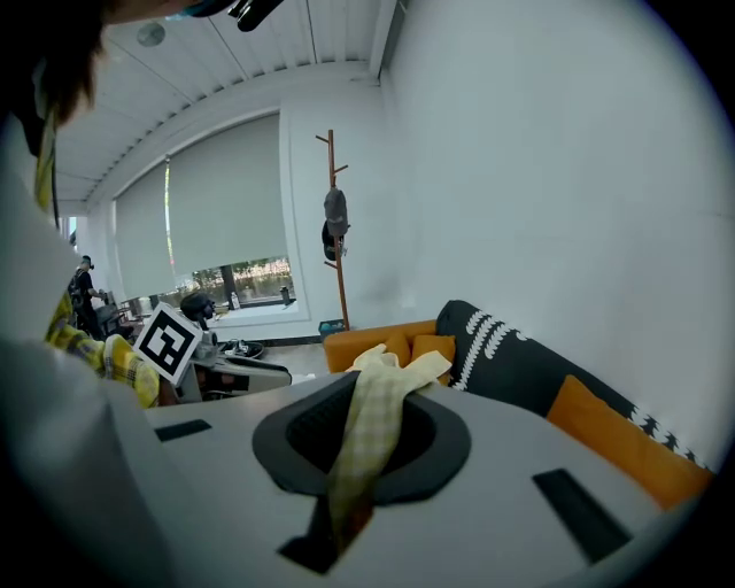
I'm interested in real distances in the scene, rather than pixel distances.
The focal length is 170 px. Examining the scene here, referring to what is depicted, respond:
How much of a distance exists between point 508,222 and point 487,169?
22.1 cm

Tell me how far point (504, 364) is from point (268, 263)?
1974 mm

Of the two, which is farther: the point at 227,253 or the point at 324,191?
the point at 227,253

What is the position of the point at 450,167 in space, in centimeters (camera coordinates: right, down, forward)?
(39.4, -58.1, 69.1)

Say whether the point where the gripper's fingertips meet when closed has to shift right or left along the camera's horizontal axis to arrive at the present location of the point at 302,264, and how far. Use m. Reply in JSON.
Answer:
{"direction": "left", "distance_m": 0.572}

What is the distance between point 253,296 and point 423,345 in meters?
1.866

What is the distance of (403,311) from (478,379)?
1029 mm

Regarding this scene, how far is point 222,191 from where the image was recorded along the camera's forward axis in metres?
1.331

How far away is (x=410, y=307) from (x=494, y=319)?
0.936 meters

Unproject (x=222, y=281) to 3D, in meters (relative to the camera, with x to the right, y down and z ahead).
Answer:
(-1.664, -0.071, 1.643)

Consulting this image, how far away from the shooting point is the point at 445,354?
0.634 m

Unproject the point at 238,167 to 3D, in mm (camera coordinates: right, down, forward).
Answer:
(-1305, -1217, 1293)

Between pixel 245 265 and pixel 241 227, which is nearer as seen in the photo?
pixel 241 227

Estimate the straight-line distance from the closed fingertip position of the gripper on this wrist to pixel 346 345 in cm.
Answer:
69.0

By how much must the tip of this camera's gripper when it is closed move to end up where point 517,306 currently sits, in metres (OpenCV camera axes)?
(0.484, 0.004, 0.351)

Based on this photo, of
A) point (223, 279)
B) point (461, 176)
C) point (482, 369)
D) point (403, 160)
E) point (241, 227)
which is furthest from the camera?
point (223, 279)

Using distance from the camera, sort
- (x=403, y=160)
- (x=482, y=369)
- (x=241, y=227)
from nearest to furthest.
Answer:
1. (x=482, y=369)
2. (x=403, y=160)
3. (x=241, y=227)

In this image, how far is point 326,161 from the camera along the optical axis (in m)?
1.271

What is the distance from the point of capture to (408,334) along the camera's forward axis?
0.771m

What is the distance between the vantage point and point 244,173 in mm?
1318

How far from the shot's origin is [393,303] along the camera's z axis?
5.107 feet

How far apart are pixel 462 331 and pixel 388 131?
5.447ft

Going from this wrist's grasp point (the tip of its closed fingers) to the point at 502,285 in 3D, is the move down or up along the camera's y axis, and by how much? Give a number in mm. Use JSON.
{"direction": "up", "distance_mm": 63}

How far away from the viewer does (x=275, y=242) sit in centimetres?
152.2

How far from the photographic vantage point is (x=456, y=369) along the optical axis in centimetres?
64.8

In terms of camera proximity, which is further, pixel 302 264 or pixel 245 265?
pixel 245 265

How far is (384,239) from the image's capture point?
1427mm
